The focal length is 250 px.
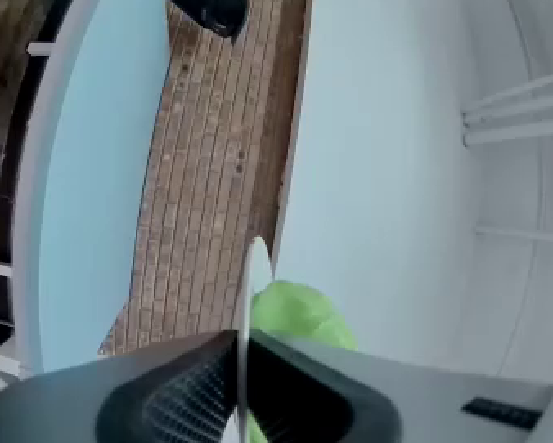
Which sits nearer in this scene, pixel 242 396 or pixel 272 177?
pixel 242 396

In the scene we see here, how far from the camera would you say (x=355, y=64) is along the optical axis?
1185 millimetres

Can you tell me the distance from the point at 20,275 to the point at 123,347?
104.4 cm

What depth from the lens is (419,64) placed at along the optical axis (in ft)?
4.469

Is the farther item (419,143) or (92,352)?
(419,143)

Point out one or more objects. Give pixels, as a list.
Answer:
- plate (259,272)
- cabbage (298,316)

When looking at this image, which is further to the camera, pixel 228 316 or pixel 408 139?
pixel 408 139

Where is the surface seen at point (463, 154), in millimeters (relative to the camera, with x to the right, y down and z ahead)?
(1367, -467, 1572)

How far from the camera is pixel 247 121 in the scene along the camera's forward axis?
44.94 inches

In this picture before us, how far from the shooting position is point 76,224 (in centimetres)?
37.5

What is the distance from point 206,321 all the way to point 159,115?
1029 millimetres

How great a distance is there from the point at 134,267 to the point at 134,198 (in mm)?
350

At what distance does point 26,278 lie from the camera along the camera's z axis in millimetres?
238

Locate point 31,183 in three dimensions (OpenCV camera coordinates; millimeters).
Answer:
(-328, -50, 236)

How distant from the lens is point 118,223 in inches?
26.81

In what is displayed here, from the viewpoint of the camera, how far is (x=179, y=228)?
1072 mm

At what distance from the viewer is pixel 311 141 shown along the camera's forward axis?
1127 millimetres

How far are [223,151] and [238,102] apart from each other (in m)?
0.260
